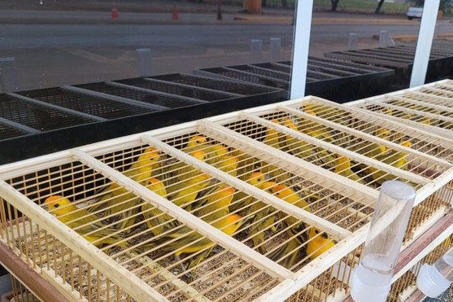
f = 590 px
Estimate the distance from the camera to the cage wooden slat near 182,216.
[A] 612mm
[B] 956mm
A

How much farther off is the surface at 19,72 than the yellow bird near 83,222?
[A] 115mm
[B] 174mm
B

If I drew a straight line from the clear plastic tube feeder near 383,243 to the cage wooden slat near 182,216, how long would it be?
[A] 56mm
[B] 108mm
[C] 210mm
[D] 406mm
C

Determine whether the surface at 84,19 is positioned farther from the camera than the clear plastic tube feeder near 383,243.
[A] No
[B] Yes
B

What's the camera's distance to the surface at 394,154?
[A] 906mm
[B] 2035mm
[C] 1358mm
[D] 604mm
A

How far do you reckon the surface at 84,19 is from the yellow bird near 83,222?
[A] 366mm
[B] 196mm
A

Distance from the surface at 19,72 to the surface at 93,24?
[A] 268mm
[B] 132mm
B

